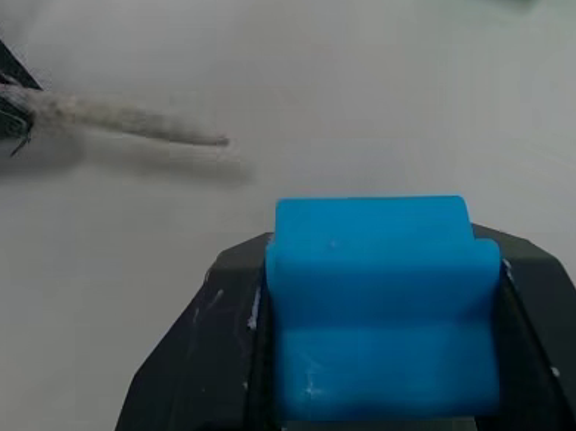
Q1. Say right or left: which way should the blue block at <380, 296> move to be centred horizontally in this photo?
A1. left

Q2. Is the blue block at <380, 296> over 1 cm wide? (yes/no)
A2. yes

